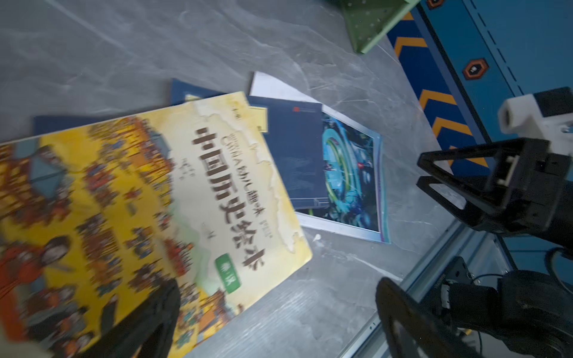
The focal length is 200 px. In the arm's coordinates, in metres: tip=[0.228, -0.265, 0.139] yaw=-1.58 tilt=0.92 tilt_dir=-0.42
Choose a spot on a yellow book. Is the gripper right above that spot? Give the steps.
Yellow book: at (142, 199)
Spot straight below the gripper: (221, 274)
Gap right in the image ≈ -0.072 m
Gap up in the image ≈ 0.056 m
Image right, in the arm's axes = (cos(yaw), sin(yaw)) = (cos(-1.58), sin(-1.58)) = (-0.009, -1.000)
Image up, in the arm's axes = (-sin(yaw), cos(yaw)) = (1.000, -0.009)
Move = gap right × image right + gap up × image up = -0.072 × (-0.009, -1.000) + 0.056 × (1.000, -0.009) = (0.057, 0.071) m
Target = tip + move = (0.228, -0.265) + (0.057, 0.071) = (0.285, -0.194) m
Length of the move = √(0.057² + 0.071²) = 0.091 m
Lined up (within 0.02 m)? 0.091 ≥ 0.02, so no
